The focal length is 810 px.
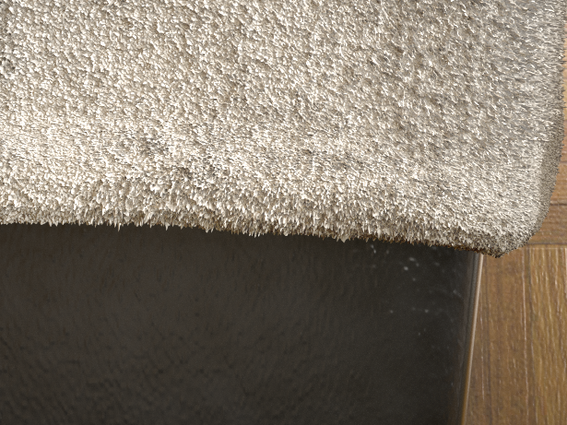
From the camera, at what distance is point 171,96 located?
0.30m

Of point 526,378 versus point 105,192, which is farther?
point 526,378

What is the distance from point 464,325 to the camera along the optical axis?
0.38m

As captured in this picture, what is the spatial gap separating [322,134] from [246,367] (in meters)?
0.12

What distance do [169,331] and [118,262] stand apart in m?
0.04

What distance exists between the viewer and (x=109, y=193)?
0.30 m

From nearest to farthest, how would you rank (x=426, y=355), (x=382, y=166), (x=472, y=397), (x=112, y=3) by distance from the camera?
(x=112, y=3) → (x=382, y=166) → (x=426, y=355) → (x=472, y=397)

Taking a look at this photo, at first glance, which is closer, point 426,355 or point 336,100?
point 336,100

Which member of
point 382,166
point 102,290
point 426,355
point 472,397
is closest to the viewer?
point 382,166

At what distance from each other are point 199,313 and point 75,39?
0.13 metres

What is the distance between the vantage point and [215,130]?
0.30m

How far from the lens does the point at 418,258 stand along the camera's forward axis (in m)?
0.36

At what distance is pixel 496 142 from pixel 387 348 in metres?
0.11

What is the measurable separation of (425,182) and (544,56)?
7 cm

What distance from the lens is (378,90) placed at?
0.30m

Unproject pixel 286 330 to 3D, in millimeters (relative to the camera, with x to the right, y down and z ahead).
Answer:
(1, 51, 360)

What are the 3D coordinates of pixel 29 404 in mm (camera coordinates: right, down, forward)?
(-114, 86, 364)

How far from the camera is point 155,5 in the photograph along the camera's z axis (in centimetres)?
29

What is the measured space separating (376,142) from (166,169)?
8cm

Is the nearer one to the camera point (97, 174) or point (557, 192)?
point (97, 174)

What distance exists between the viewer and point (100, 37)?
0.29 metres

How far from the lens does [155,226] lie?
340 mm

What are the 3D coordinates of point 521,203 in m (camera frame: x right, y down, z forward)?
(0.09, 0.00, 0.33)
